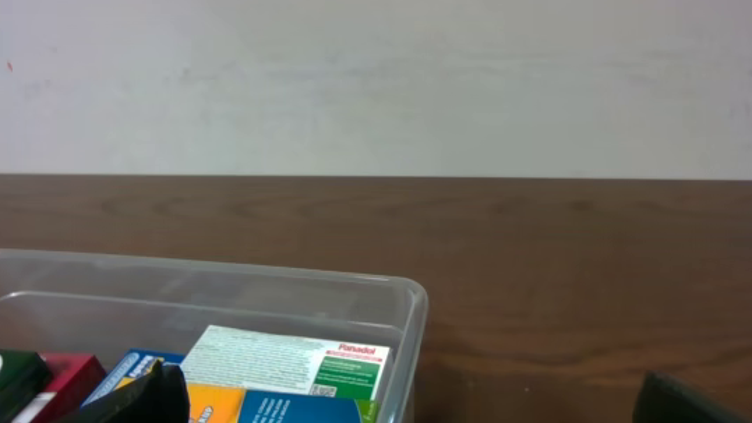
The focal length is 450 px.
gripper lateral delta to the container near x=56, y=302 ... 9.9 in left
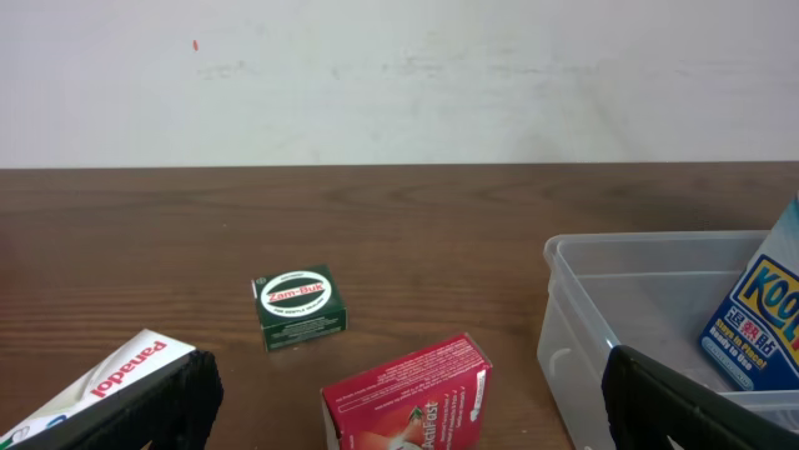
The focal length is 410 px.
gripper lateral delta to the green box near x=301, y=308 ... 3.1 in left
